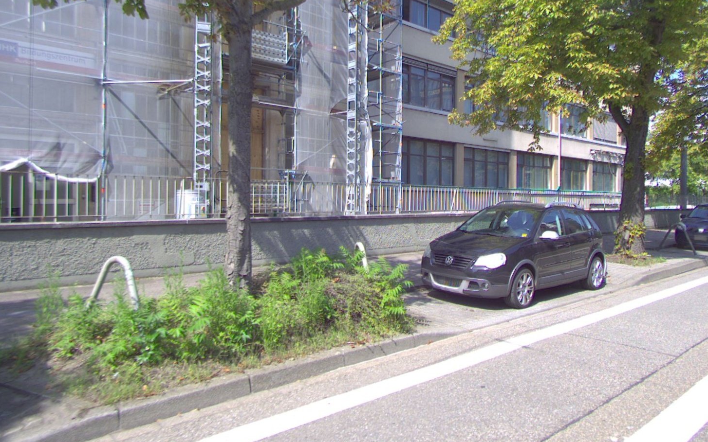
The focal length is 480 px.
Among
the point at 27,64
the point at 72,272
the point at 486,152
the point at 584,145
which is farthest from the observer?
the point at 584,145

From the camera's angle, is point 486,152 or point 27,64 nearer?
point 27,64

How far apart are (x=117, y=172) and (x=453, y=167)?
19830 mm

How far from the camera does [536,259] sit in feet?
24.0

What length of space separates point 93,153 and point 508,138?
26.0 meters

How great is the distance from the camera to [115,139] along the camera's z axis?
38.9ft

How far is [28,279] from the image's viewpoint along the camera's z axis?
7.10 meters

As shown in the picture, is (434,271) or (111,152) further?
(111,152)

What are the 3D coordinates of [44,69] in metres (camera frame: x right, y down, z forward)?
(-7.10, -3.36, 10.79)

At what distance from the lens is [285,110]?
1618 centimetres

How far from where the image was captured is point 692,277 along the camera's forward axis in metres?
9.87

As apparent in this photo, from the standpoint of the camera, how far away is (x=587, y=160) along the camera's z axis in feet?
130

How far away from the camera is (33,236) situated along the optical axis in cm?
708

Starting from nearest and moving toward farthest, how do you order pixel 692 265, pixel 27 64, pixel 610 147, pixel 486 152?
pixel 27 64 → pixel 692 265 → pixel 486 152 → pixel 610 147

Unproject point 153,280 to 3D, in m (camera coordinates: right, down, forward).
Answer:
(-3.26, 0.93, 7.81)

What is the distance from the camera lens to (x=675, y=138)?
72.6ft

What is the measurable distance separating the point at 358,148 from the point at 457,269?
34.2 ft

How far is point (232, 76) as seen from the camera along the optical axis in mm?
4974

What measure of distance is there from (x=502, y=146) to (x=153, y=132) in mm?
24071

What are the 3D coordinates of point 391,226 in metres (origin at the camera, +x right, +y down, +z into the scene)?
(0.92, 0.12, 11.98)

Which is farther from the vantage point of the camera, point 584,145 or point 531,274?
point 584,145

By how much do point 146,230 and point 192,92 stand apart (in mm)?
6767

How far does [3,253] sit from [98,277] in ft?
4.36
